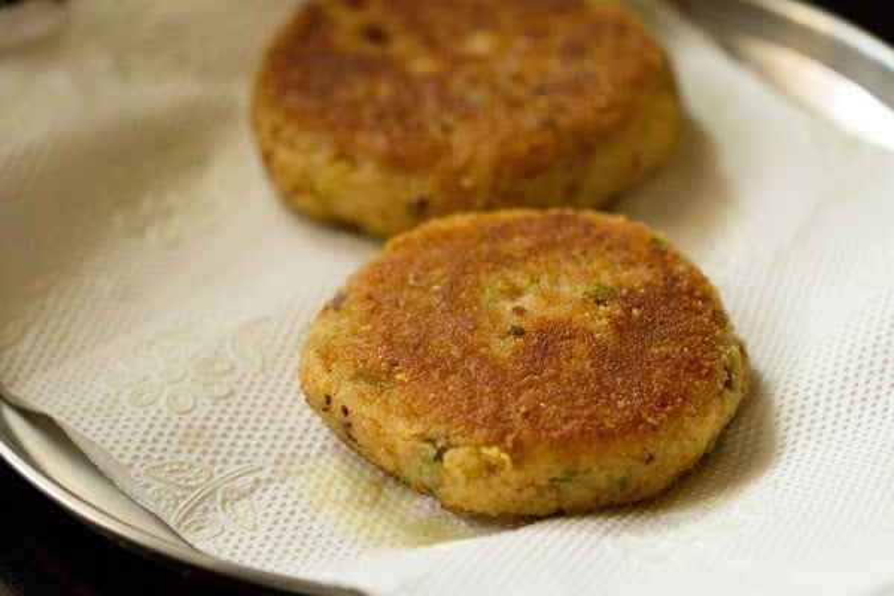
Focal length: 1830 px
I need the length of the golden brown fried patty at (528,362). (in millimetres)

Roughly 68 millimeters

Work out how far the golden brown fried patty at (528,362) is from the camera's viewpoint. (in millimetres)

Roughly 282 millimeters

